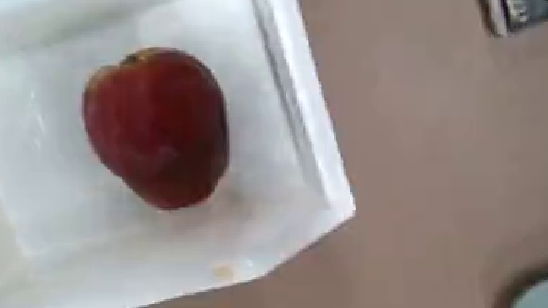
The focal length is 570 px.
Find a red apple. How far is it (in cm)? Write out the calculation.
Location: (154, 106)
Endpoints: (129, 57), (195, 202)
Size in pixels = sqrt((195 - 129)^2 + (202 - 57)^2) = 159 px
True size ≈ 8.2 cm
Depth = focal length * true size / size in pixels = 570 * 8.2 / 159 = 29.4 cm
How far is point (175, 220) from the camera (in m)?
0.362
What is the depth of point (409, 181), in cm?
35.5
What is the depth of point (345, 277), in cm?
37.2
